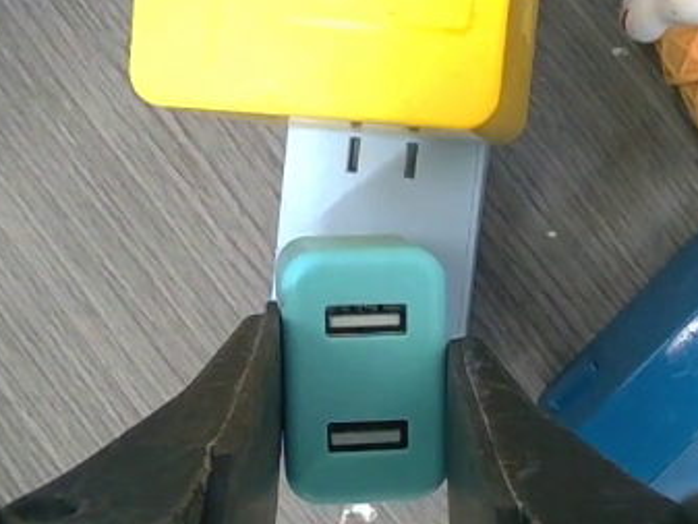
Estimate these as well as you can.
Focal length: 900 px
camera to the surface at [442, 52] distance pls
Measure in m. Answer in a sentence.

The depth is 0.13m.

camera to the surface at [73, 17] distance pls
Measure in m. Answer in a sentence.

The depth is 0.24m.

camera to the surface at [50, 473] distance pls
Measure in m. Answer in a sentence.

The depth is 0.25m.

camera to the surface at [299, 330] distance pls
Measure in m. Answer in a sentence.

The depth is 0.14m.

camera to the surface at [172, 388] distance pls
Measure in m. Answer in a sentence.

The depth is 0.24m.

